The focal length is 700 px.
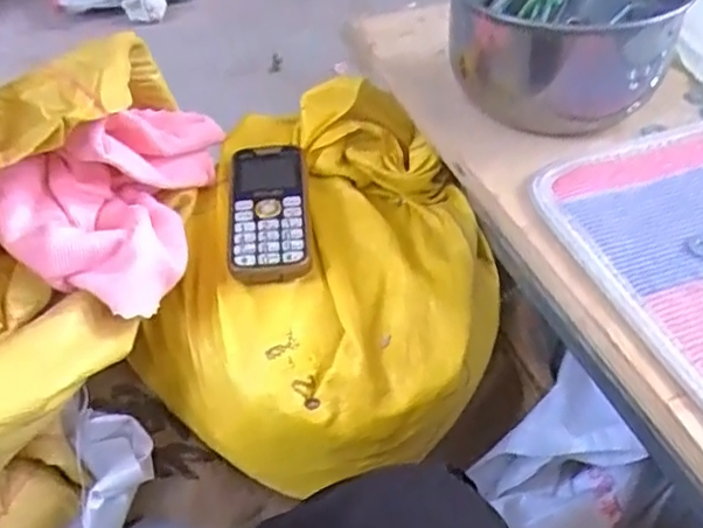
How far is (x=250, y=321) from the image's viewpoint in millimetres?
483

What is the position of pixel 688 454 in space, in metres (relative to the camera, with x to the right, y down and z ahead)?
(0.159, 0.090, 0.331)

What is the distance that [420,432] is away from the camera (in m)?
0.495

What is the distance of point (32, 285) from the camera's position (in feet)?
1.480

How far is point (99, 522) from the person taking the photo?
50.1 centimetres

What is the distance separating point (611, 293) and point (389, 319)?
15.7cm

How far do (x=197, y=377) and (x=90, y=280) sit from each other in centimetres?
9.5

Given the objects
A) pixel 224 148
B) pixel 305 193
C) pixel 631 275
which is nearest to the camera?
pixel 631 275

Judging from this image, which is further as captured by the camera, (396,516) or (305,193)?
(305,193)

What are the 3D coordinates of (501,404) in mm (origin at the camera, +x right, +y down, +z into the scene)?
(136, 127, 635)

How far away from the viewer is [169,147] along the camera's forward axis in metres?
0.537

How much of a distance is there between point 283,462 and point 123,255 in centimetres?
17.9

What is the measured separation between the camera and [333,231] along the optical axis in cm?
53.8

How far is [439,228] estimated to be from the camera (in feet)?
1.896

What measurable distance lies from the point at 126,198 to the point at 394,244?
0.204 m

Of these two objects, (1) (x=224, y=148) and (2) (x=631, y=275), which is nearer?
(2) (x=631, y=275)

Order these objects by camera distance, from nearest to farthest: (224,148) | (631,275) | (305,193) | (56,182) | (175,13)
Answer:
(631,275) → (56,182) → (305,193) → (224,148) → (175,13)

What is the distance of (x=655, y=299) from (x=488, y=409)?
0.281 metres

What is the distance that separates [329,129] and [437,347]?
0.721ft

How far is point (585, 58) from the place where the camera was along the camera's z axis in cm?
48.6

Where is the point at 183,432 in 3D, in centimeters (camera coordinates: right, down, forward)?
(-12.8, 12.9, 53.7)

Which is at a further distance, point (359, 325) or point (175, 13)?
point (175, 13)

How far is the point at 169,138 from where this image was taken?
1.746ft
